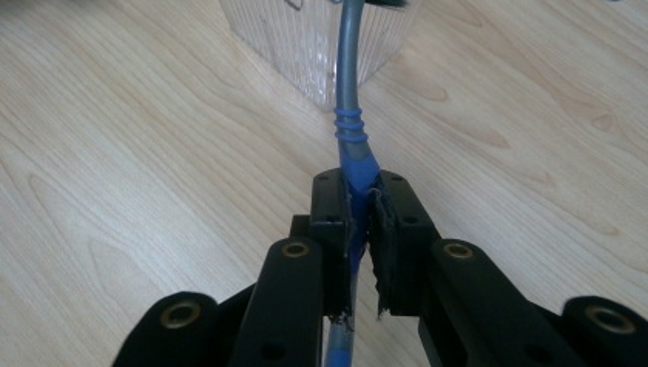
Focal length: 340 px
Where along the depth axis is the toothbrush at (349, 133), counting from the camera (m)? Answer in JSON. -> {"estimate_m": 0.093}
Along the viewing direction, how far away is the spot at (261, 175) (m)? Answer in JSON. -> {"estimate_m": 0.210}
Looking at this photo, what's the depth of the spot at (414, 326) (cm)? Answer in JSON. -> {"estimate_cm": 19.2}
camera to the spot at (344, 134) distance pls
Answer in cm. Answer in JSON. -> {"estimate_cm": 9.4}
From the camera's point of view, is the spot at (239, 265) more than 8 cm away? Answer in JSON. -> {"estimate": true}
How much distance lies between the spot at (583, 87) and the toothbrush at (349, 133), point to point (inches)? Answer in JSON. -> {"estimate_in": 9.0}
